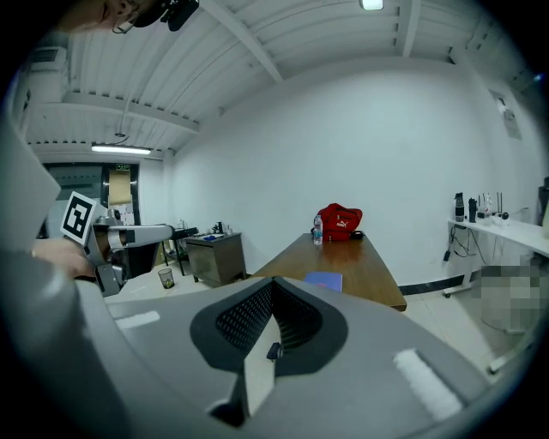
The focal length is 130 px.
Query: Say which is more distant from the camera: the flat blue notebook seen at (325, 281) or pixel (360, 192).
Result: pixel (360, 192)
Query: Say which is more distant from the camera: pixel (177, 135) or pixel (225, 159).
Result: pixel (177, 135)
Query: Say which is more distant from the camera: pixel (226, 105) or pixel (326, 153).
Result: pixel (226, 105)
